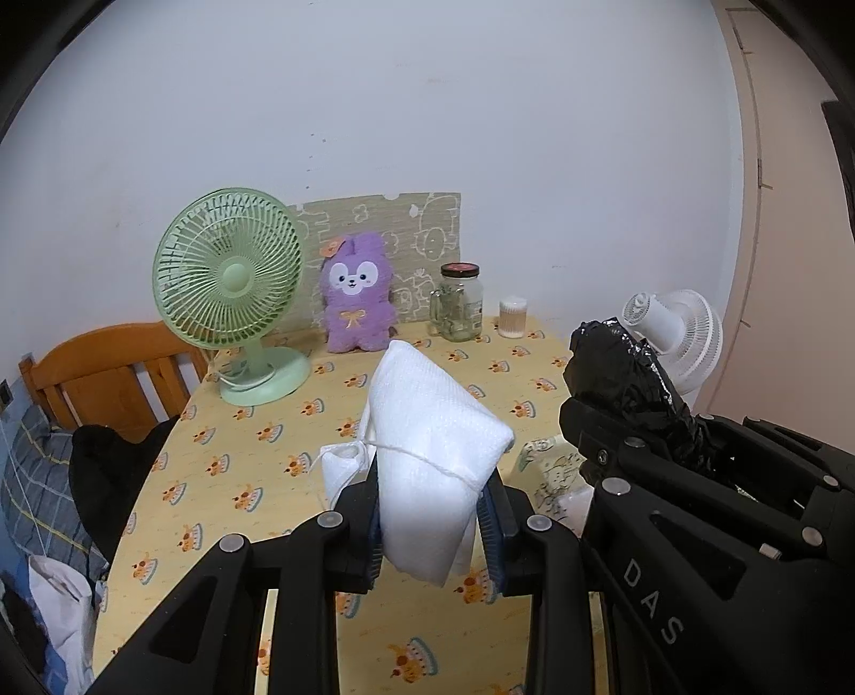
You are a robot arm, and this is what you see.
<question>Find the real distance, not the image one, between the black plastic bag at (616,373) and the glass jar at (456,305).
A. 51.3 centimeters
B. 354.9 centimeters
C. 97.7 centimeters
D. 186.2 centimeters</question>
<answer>A</answer>
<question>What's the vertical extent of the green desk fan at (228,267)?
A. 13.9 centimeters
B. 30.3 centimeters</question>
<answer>B</answer>
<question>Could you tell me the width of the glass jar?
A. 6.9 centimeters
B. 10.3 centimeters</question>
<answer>B</answer>
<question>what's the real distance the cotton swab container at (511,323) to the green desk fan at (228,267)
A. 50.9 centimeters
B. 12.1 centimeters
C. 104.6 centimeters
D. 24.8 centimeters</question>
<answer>A</answer>
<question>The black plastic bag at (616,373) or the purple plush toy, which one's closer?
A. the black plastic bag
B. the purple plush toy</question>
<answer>A</answer>
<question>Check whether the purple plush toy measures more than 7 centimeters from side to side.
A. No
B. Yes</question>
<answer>B</answer>
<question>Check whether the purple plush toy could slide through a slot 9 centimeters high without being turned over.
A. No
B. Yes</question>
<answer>A</answer>
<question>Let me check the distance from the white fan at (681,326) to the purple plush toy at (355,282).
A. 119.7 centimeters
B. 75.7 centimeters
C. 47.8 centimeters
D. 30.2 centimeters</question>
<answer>B</answer>
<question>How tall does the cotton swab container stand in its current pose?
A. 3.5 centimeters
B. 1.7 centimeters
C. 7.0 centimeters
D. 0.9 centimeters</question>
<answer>C</answer>
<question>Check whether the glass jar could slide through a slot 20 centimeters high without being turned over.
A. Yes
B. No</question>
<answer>A</answer>
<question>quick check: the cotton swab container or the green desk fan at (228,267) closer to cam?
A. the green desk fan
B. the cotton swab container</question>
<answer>A</answer>
